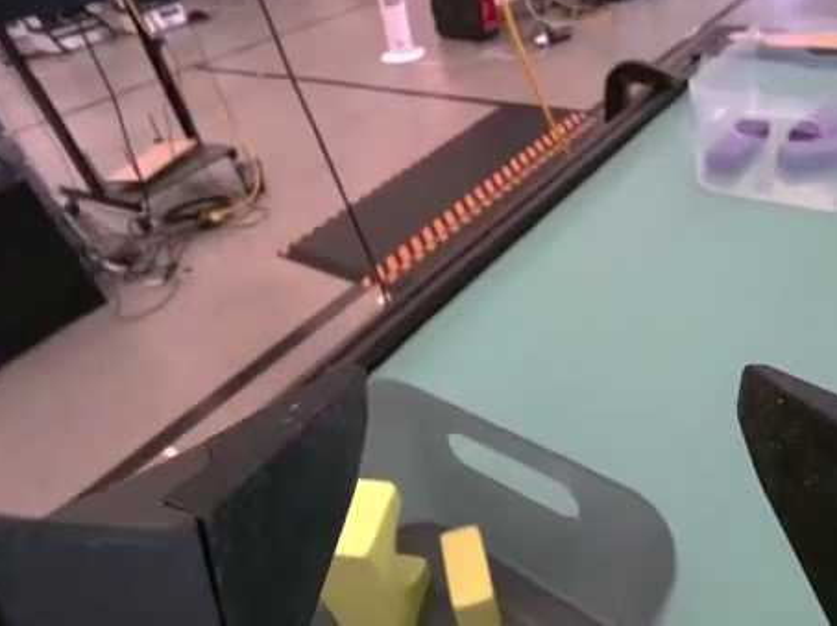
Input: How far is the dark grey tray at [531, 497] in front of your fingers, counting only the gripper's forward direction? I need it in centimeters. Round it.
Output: About 8 cm.
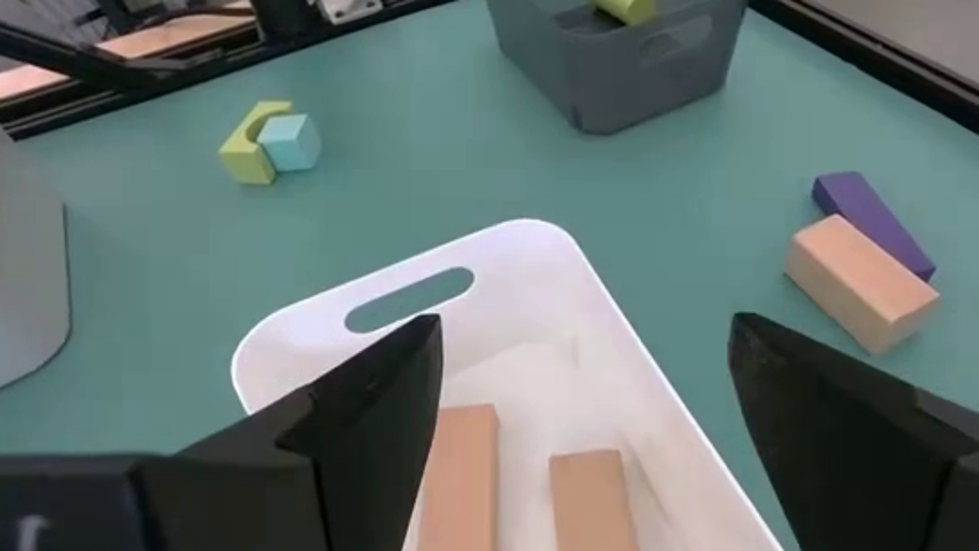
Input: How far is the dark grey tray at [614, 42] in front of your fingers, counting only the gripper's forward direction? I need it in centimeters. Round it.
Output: About 26 cm.
